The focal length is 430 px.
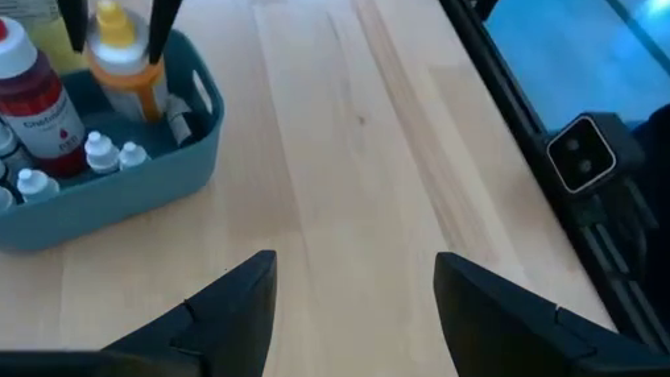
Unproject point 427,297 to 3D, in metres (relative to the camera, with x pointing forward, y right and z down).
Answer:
(0.267, 0.057, 0.068)

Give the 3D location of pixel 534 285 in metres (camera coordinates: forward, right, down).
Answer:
(0.285, 0.131, 0.064)

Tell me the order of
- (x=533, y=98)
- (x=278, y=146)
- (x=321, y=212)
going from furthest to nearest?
1. (x=533, y=98)
2. (x=278, y=146)
3. (x=321, y=212)

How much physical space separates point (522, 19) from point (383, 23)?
1822 millimetres

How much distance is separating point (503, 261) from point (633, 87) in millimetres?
1954

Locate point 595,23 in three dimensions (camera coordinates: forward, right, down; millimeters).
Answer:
(2026, 1201, -765)

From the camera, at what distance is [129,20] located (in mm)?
187

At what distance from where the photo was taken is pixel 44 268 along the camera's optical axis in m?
0.233

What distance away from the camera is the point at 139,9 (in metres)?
0.354

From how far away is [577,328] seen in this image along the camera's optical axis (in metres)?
0.067

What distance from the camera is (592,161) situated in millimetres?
298

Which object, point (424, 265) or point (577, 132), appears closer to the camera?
point (424, 265)

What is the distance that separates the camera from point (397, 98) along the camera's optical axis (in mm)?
353

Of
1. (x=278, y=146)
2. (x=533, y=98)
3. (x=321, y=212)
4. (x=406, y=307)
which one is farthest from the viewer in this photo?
(x=533, y=98)

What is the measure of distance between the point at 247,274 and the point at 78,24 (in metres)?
0.148

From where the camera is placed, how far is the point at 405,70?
0.372 m

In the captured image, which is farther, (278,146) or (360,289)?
(278,146)

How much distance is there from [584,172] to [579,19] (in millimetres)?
2113

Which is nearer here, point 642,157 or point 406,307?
point 406,307

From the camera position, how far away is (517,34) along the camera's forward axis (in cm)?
186.4

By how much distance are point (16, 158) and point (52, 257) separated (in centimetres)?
6.1

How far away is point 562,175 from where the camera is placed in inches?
12.56

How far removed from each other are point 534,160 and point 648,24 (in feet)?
7.635
